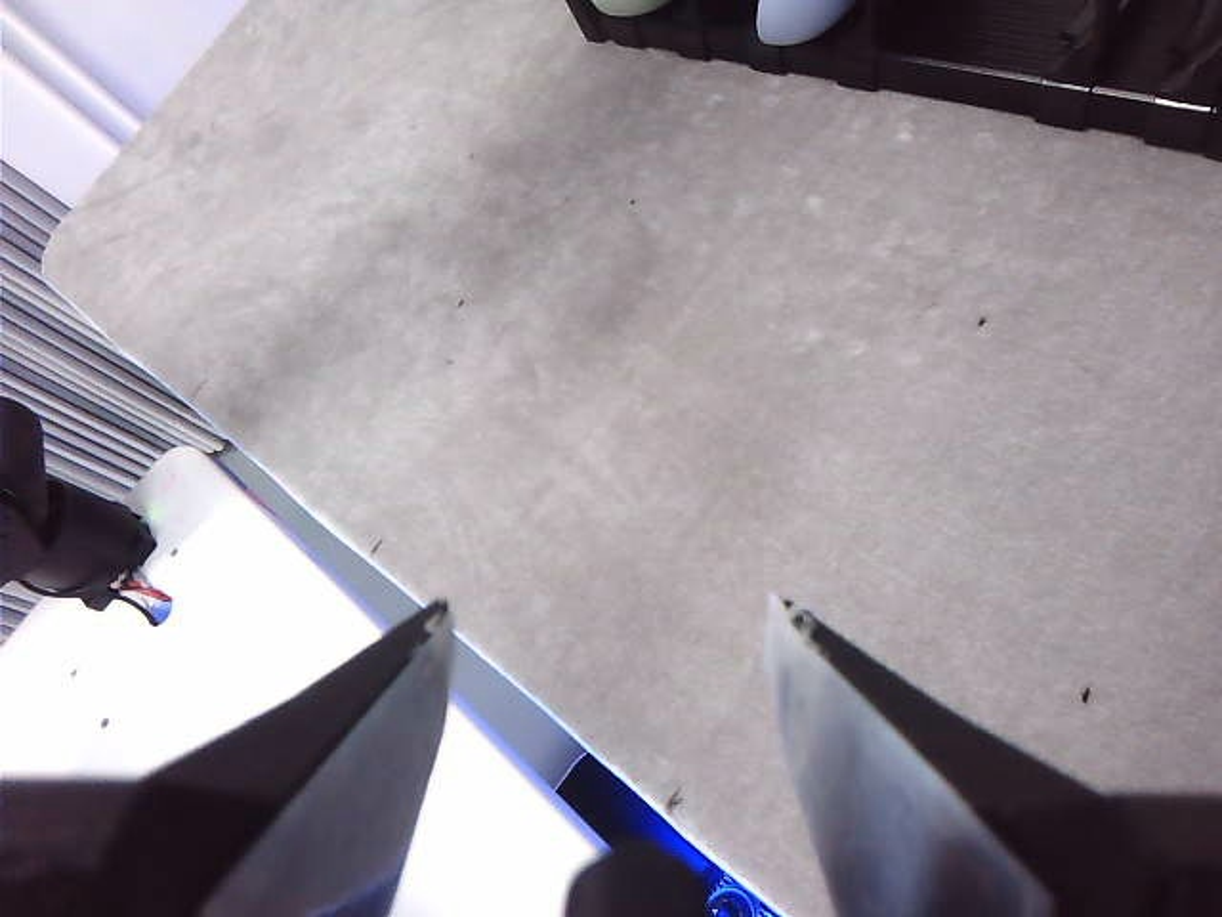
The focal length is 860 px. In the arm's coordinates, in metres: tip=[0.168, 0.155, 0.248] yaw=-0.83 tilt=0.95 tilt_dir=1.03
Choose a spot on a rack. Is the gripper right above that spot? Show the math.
Rack: pixel (991, 60)
Where the gripper would land: (854, 820)
Gap right in the image ≈ 0.114 m
Gap up in the image ≈ 0.338 m
Image right, in the arm's axes = (cos(yaw), sin(yaw)) = (cos(-0.83), sin(-0.83)) = (0.675, -0.738)
Image up, in the arm's axes = (-sin(yaw), cos(yaw)) = (0.738, 0.675)
Move = gap right × image right + gap up × image up = 0.114 × (0.675, -0.738) + 0.338 × (0.738, 0.675) = (0.326, 0.144) m
New position = tip + move = (0.168, 0.155) + (0.326, 0.144) = (0.494, 0.299) m
Length of the move = √(0.326² + 0.144²) = 0.356 m
Lined up (within 0.02 m)? 0.356 ≥ 0.02, so no
